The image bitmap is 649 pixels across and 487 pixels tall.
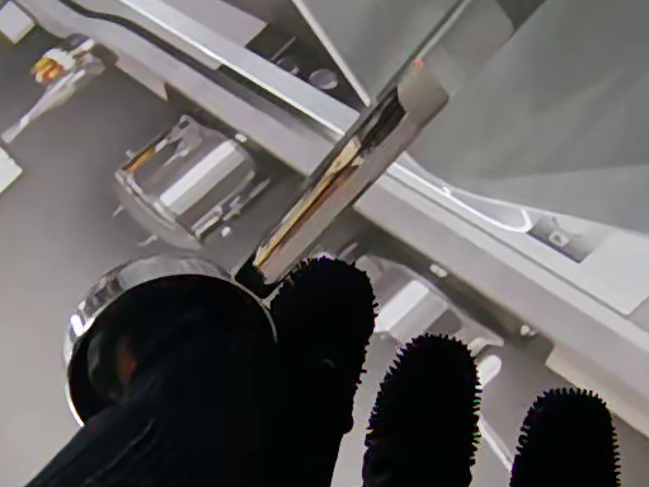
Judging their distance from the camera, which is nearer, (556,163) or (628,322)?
(556,163)

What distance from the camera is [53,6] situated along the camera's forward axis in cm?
78.6

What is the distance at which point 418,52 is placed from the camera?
10.8 centimetres

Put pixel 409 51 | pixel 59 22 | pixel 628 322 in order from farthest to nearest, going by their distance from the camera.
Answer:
pixel 59 22 → pixel 628 322 → pixel 409 51

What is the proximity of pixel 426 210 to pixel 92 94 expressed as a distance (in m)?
0.364

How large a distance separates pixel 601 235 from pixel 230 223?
242 millimetres

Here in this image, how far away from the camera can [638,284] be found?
0.368 m

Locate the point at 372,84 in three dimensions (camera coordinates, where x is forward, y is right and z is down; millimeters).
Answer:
(108, 7, -23)

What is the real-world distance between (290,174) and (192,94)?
5.77 inches

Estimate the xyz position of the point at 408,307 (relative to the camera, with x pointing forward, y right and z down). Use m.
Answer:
(0.404, 0.049, 0.038)

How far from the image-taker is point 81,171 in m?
0.585

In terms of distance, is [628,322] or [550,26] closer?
[550,26]

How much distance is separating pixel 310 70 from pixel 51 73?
11.46 inches

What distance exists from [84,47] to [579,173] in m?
0.678

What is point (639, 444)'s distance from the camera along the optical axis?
32.1 cm

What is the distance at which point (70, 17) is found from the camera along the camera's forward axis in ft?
2.482

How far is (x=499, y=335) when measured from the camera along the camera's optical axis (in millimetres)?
377

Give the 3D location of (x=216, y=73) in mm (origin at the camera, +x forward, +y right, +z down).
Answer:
(599, -90, -139)

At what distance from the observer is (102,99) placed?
63.7 centimetres

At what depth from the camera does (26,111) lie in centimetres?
67.4

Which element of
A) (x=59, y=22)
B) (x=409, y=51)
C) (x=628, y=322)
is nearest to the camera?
(x=409, y=51)

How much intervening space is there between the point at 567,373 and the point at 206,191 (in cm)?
28.8
